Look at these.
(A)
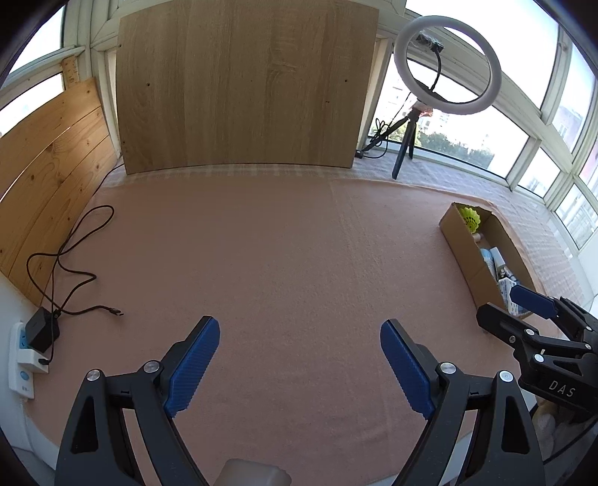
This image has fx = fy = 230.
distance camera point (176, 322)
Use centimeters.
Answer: 24.6 centimeters
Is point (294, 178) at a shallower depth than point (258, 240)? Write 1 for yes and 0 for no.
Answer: 0
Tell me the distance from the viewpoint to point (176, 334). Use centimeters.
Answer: 23.7 centimeters
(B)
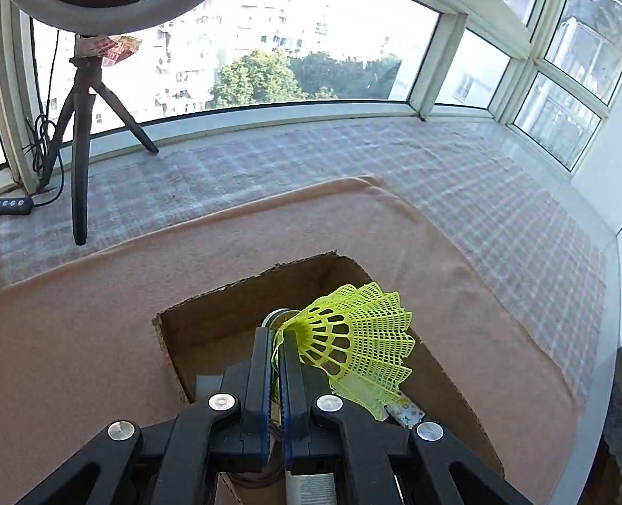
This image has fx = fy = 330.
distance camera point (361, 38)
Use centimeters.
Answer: 56.6 centimeters
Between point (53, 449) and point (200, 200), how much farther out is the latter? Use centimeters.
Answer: 22.1 centimeters
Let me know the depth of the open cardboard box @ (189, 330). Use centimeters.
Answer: 22.9 centimeters
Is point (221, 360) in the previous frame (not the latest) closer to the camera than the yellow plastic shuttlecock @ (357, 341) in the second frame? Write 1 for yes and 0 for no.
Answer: 0
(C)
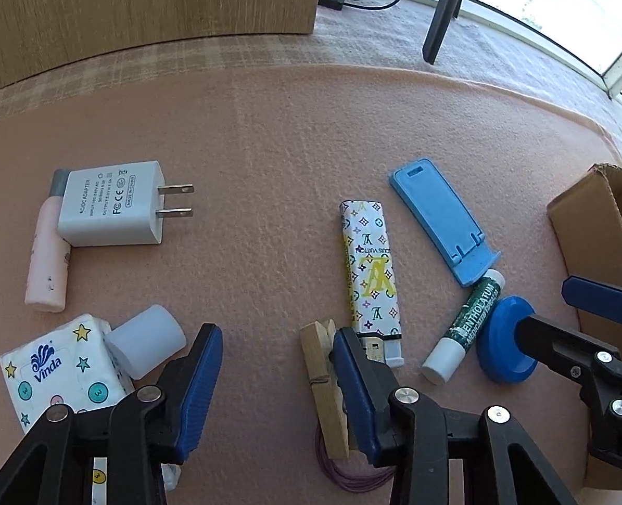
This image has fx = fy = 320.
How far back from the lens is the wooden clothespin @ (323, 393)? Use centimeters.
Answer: 12.2 centimeters
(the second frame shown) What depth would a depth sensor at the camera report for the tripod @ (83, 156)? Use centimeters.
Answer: 25.8 centimeters
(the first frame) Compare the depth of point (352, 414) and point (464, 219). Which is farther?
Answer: point (464, 219)
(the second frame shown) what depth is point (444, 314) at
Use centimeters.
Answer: 34.9 centimeters
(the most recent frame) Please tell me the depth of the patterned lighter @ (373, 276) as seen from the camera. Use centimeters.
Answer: 14.3 centimeters
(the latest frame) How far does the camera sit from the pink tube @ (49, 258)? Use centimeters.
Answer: 10.4 centimeters
